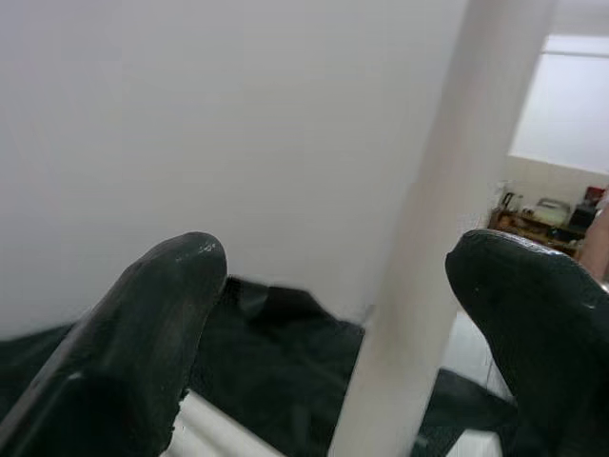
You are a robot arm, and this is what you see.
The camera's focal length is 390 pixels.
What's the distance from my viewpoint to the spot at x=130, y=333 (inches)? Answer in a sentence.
The z-distance from the camera to the spot at x=130, y=333 is 2.4 inches.

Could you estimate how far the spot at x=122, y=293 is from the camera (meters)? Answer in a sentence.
The camera is separated from the spot at x=122, y=293 by 0.065 meters.

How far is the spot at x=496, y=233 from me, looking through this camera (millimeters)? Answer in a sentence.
The depth of the spot at x=496, y=233 is 88 millimeters.

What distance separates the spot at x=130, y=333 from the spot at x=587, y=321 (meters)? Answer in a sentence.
The vector from the spot at x=130, y=333 to the spot at x=587, y=321 has a length of 0.073 meters.

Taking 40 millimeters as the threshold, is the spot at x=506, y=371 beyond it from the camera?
Yes

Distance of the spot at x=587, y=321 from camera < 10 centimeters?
Yes

